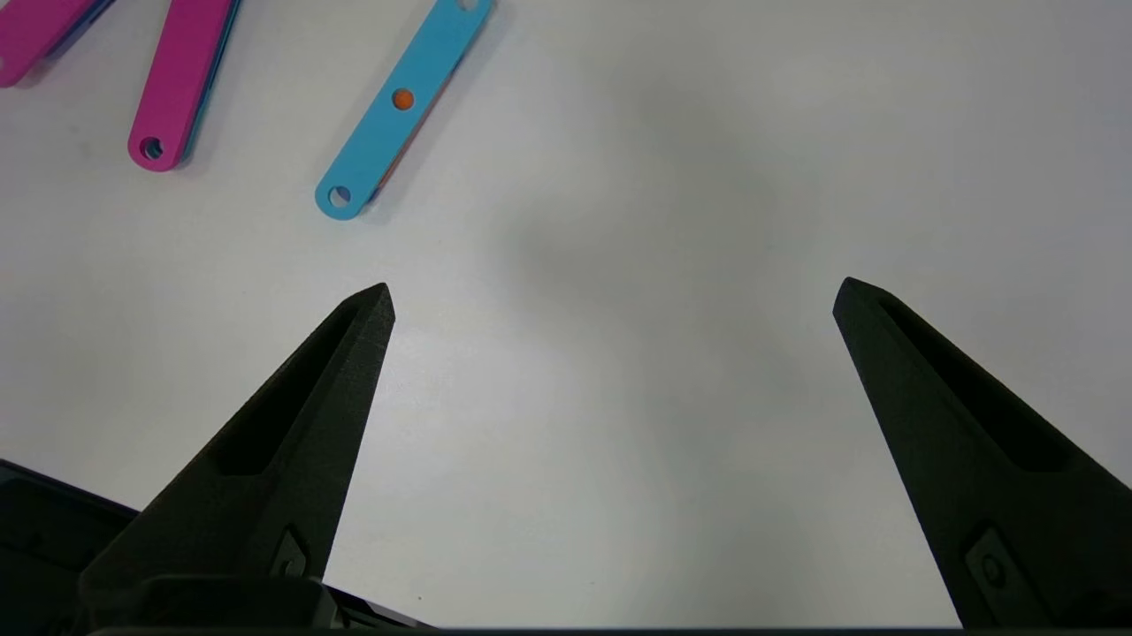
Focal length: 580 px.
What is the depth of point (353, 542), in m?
0.280
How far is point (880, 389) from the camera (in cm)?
10.7
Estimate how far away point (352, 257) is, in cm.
26.4
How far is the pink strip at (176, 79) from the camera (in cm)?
22.6
